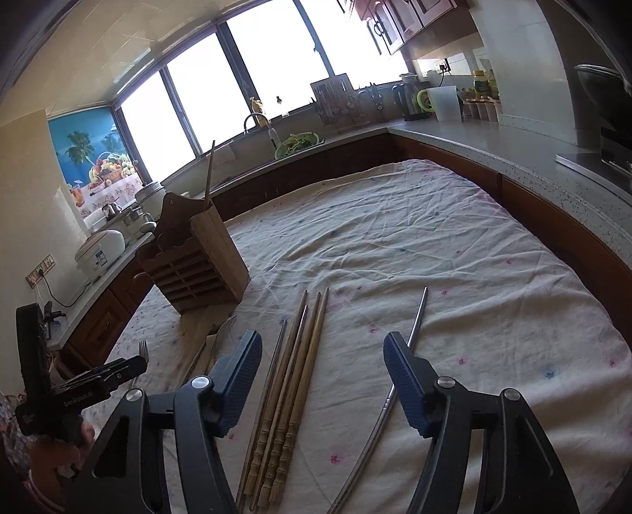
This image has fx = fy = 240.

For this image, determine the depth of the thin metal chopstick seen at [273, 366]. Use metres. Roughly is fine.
Depth: 0.23 metres.
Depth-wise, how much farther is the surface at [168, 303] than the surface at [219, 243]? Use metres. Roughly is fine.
It's 0.11 metres deeper.
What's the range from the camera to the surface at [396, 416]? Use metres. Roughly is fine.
Close to 0.15 metres.
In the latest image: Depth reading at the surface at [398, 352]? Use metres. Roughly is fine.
Its depth is about 0.09 metres.
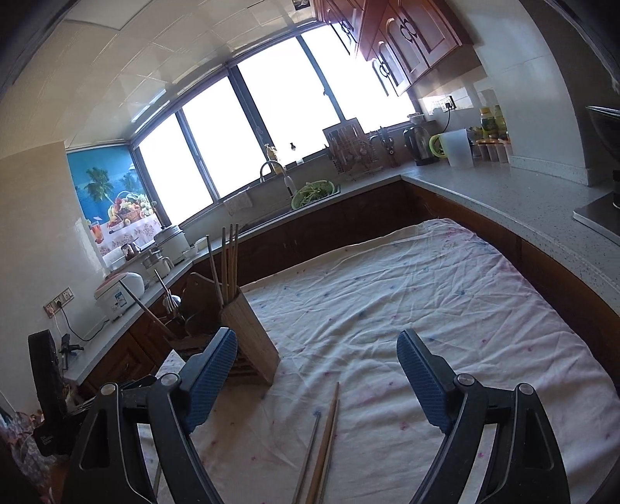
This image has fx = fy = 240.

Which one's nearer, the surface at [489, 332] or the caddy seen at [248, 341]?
I'd say the surface at [489, 332].
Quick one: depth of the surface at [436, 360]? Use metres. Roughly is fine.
I'd say 0.08 metres.
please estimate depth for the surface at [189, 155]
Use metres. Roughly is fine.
I'd estimate 1.89 metres.
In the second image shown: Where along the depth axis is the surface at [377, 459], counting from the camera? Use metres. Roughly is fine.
It's 0.17 metres away.
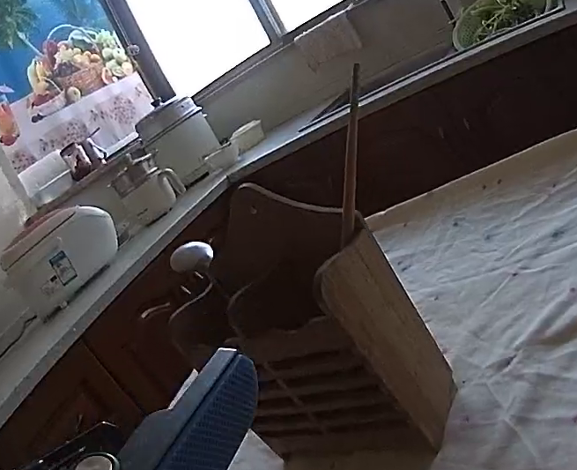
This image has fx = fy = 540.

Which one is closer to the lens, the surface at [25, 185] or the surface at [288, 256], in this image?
Pretty sure it's the surface at [288, 256].
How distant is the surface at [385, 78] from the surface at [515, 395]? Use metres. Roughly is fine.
Around 1.54 metres.
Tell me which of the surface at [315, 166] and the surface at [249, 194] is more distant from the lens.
The surface at [315, 166] is deeper.
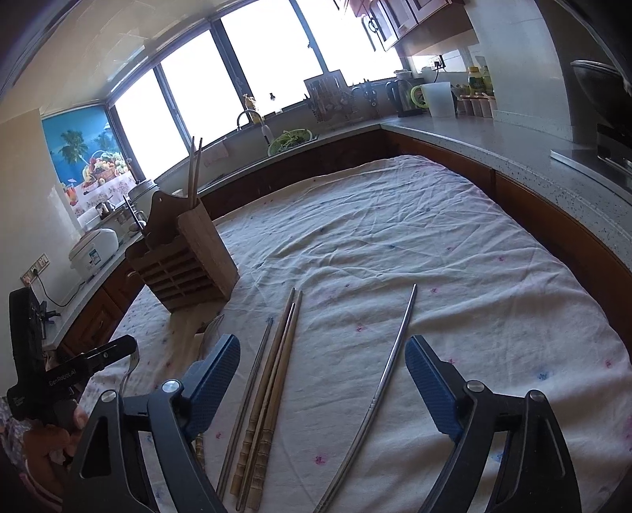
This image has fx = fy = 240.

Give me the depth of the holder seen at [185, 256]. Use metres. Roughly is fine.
0.29 metres from the camera.
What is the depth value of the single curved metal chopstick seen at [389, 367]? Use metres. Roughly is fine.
0.17 metres.
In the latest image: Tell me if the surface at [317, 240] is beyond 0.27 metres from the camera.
Yes
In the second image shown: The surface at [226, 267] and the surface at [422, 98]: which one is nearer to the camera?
The surface at [226, 267] is in front.
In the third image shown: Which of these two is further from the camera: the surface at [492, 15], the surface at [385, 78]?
The surface at [385, 78] is further.
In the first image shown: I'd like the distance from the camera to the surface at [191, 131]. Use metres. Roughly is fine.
Somewhere near 1.70 metres.
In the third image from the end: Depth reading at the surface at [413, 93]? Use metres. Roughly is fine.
That's 1.46 metres.
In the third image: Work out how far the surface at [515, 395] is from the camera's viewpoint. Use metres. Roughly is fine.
Around 0.31 metres.
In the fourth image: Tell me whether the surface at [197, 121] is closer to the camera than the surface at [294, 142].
No
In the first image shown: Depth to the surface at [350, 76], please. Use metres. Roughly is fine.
Around 1.44 metres.
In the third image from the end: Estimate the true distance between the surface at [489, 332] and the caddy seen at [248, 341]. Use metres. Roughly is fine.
~0.32 metres
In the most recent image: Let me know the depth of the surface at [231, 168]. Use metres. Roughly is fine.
Looks like 1.70 metres.
